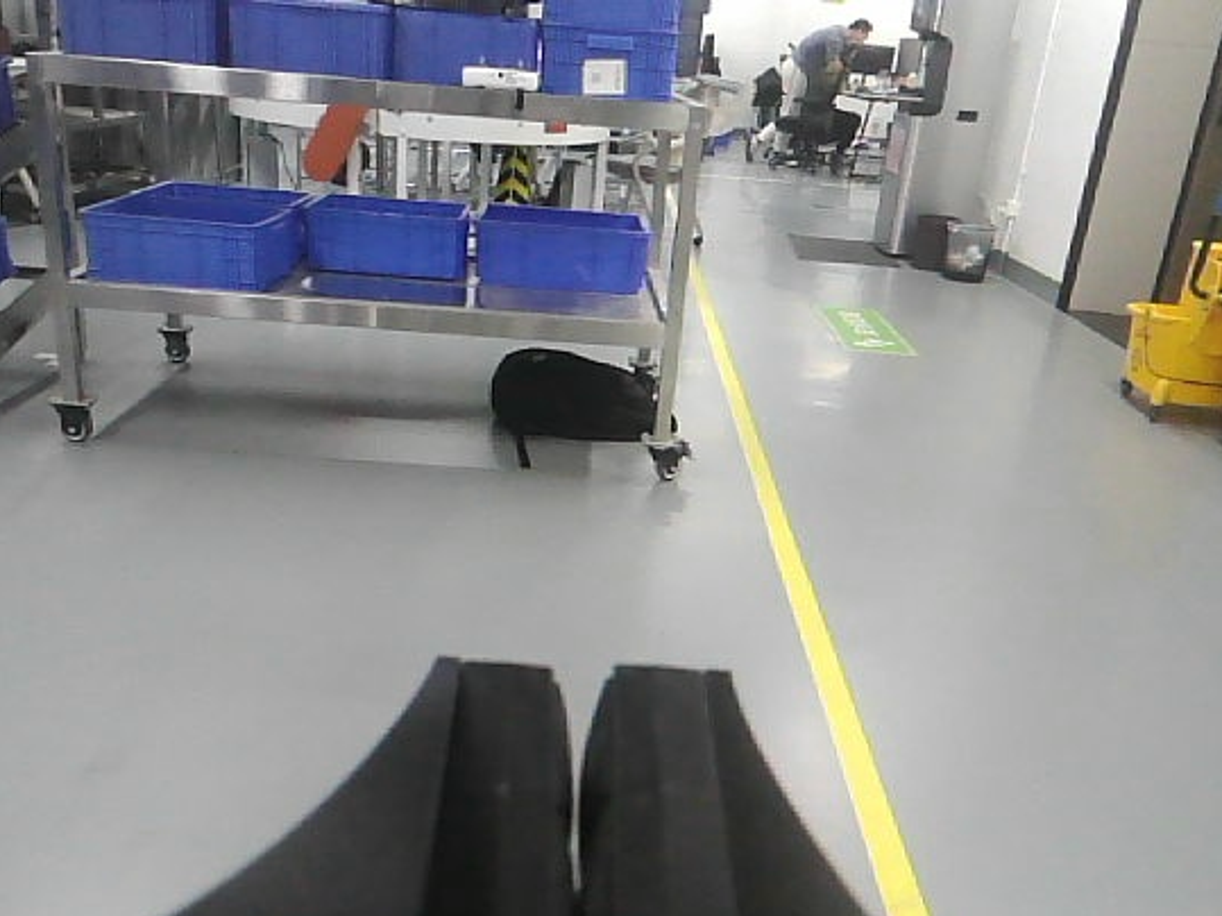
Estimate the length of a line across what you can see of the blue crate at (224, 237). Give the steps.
Actual size ≈ 50.2 cm
Edges: (84, 226), (303, 244)
Size in the image = sqrt((303 - 84)^2 + (244 - 226)^2) = 220 px
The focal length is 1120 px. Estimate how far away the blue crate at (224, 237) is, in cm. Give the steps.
Distance from the camera = focal length * actual size / size in the image = 1120 * 50.2 / 220 = 255.6 cm
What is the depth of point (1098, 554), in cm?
249.4
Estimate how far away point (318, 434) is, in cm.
281.3
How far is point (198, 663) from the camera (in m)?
1.787
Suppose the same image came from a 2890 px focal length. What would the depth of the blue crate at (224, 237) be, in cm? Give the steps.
Distance from the camera = focal length * actual size / size in the image = 2890 * 50.2 / 220 = 659.4 cm
